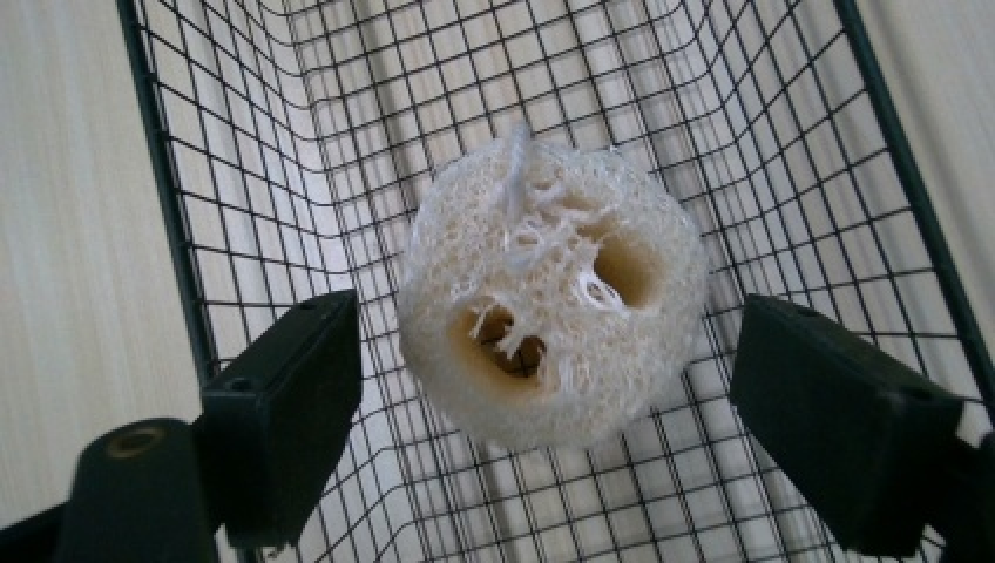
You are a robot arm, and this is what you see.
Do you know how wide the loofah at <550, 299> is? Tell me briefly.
Approximately 6 cm.
